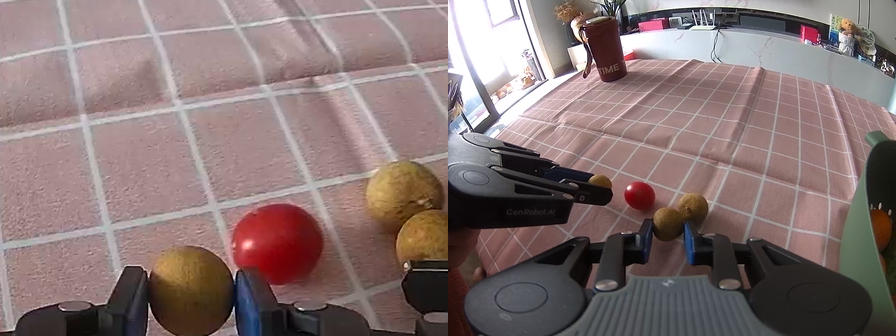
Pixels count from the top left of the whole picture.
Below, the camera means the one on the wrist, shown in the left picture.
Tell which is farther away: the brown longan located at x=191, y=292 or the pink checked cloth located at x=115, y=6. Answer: That's the pink checked cloth.
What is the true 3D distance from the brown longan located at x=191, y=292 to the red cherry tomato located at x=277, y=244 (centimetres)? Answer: Roughly 5.5 cm.
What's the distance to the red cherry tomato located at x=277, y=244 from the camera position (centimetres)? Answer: It's 18.4 cm away.
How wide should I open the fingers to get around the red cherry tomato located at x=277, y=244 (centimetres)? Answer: 3.1 cm, roughly.
